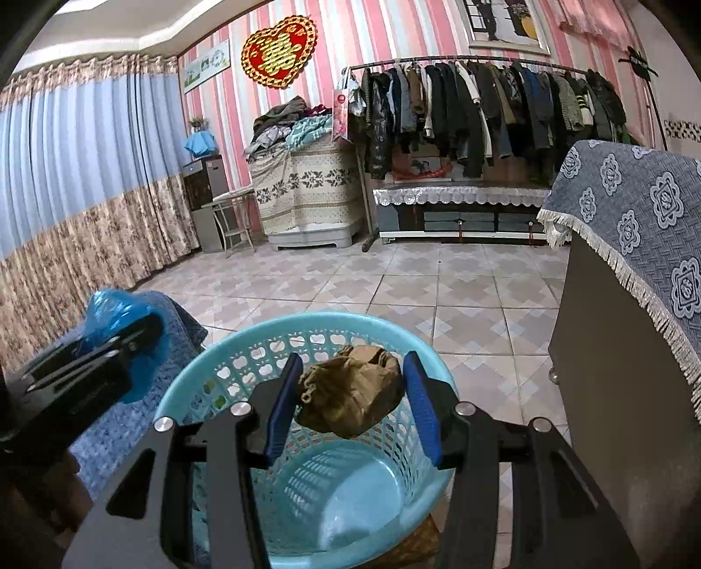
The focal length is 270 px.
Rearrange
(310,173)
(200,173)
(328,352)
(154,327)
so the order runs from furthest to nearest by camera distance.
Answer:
(200,173) → (310,173) → (328,352) → (154,327)

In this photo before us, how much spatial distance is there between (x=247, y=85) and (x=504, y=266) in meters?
2.715

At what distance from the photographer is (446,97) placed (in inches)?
48.85

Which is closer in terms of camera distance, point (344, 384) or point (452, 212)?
point (344, 384)

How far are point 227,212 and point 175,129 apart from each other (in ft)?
4.283

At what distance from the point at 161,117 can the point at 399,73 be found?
2.544 metres

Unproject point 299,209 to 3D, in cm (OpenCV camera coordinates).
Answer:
(-38.7, -57.7, 193.5)

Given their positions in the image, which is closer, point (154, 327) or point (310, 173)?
point (154, 327)

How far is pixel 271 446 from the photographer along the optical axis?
0.209 ft

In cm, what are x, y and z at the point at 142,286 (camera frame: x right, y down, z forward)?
(-208.3, -0.3, 209.8)

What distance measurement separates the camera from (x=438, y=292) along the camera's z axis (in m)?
1.247

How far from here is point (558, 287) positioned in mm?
1084

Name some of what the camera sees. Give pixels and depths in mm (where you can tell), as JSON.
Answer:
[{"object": "blue bag", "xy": [110, 315]}, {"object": "dark cabinet", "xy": [614, 363]}, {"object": "clothes rack", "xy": [482, 101], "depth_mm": 1158}, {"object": "crumpled brown paper wad", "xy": [351, 401], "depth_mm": 105}]

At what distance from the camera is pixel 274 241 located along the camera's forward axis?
2163mm

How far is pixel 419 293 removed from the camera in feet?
4.150

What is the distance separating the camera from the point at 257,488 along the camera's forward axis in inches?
9.43

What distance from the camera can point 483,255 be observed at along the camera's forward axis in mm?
1534

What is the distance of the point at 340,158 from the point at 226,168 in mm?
1518
